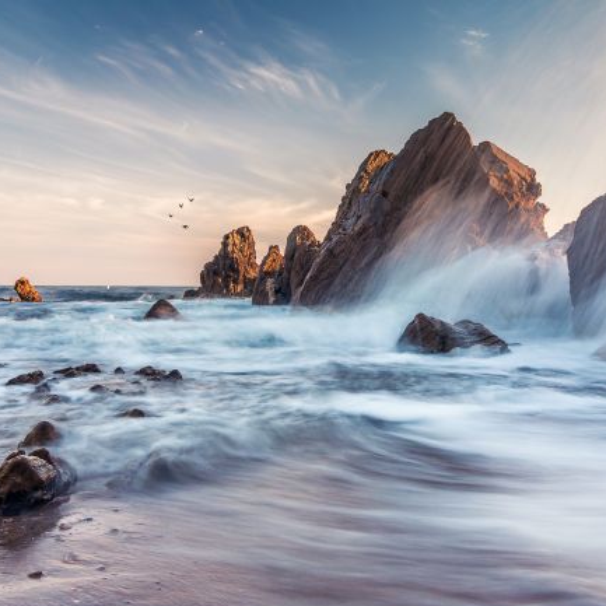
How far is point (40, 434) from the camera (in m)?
5.469
